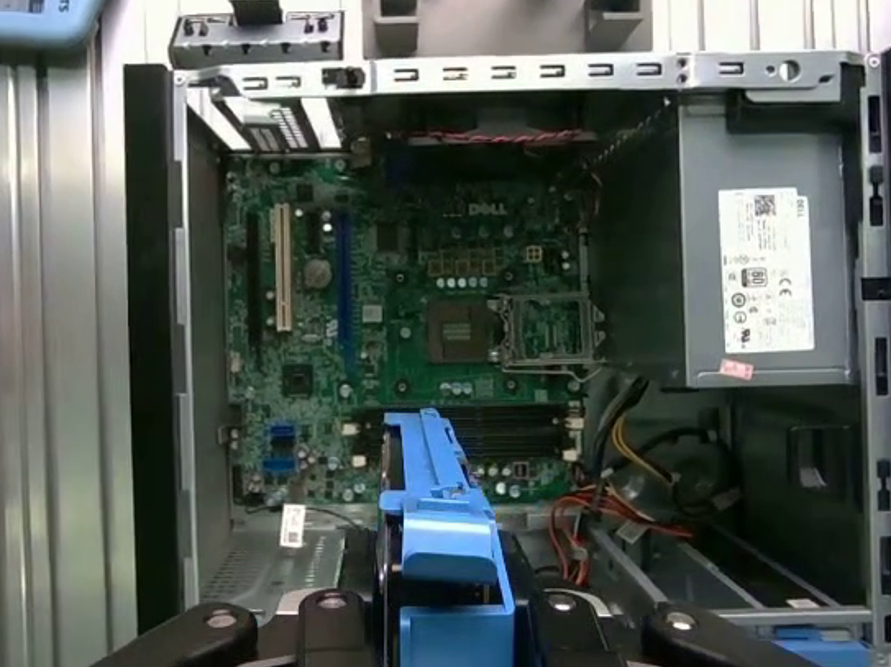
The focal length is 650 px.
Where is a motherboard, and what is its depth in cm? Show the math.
Pixel: (392, 284)
Edge pixels: (228, 331), (594, 331)
Apparent span = 594 - 228 = 366 px
Real span ~ 24.6 cm
Distance = focal length * real span / apparent span = 650 * 24.6 / 366 = 43.7 cm
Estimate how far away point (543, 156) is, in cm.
38.0
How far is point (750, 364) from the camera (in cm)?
30.5
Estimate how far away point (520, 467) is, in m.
0.440
